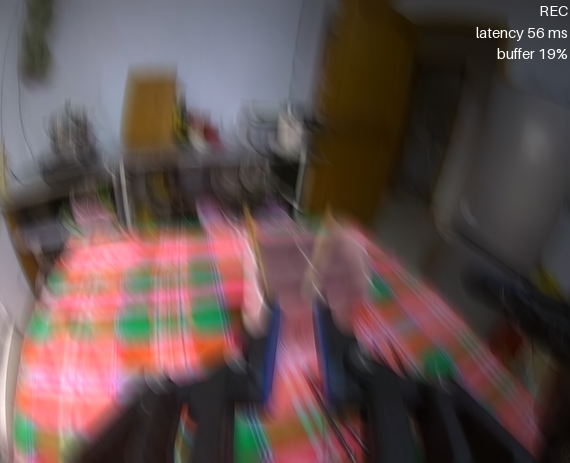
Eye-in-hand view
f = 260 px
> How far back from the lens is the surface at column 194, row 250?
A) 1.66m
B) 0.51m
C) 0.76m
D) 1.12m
B
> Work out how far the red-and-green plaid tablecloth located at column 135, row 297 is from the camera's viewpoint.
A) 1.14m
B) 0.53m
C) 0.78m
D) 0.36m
D
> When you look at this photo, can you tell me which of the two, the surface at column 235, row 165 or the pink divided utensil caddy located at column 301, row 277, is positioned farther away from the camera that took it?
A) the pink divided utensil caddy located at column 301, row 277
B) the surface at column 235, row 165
B
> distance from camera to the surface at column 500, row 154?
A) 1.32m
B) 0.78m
B
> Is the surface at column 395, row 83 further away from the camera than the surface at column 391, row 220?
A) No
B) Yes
A
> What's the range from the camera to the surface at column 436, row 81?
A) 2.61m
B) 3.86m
A
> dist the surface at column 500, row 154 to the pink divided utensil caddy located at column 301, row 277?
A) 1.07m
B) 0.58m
A
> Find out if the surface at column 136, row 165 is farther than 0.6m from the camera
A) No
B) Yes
B
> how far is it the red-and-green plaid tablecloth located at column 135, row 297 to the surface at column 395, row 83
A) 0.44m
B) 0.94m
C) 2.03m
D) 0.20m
C
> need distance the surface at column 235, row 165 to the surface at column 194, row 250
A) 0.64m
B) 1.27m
B
